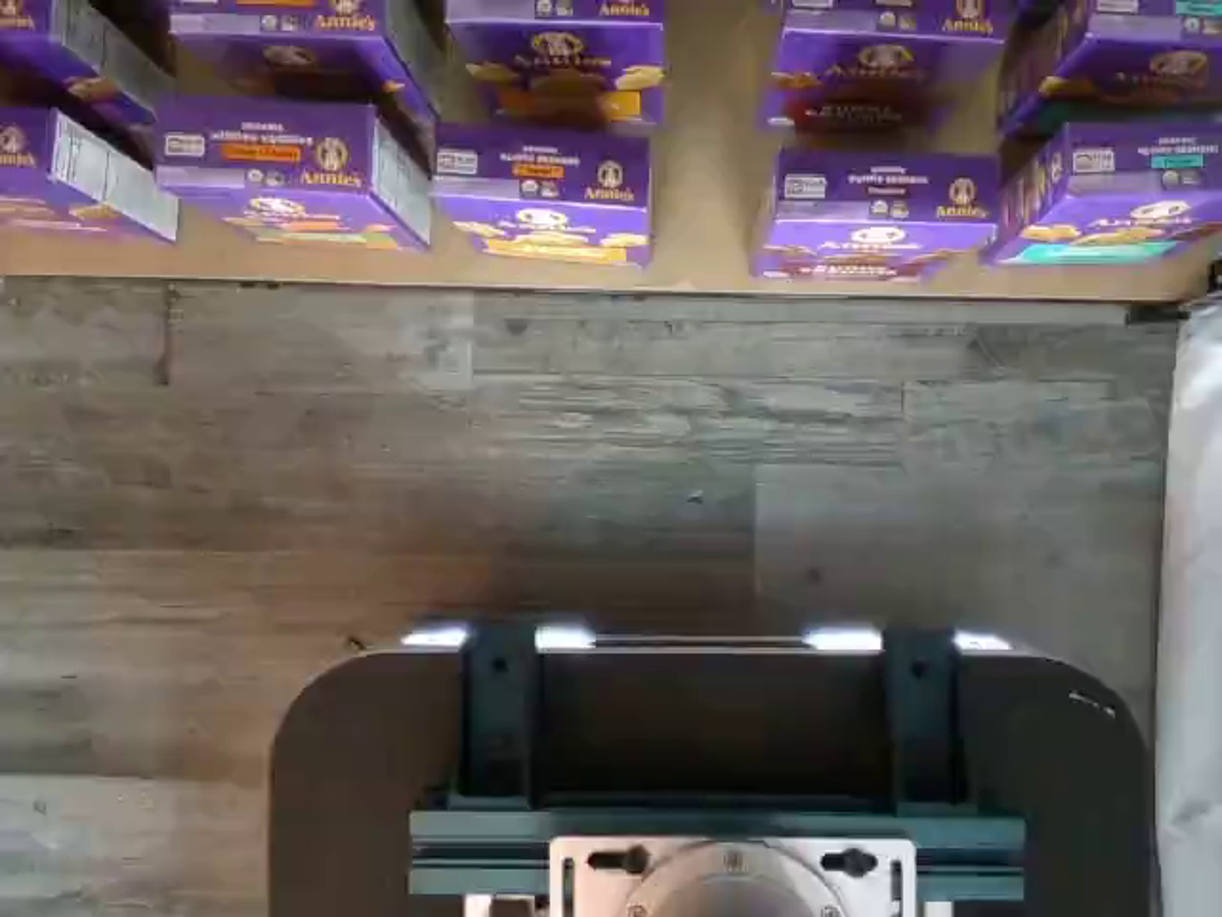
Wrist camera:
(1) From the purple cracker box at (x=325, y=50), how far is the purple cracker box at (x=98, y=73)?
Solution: 6.9 inches.
